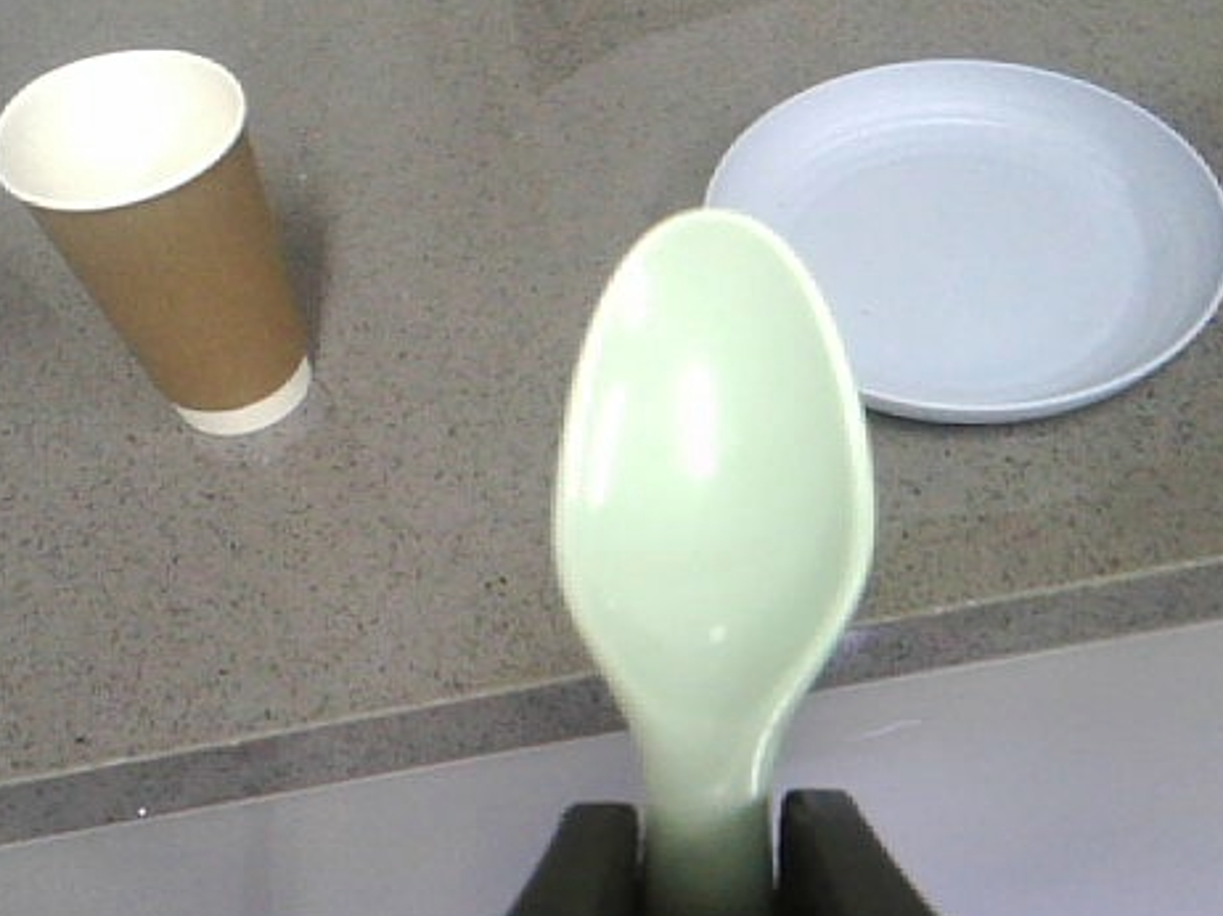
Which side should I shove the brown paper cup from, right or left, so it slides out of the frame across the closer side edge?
right
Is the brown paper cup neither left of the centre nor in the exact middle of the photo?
no
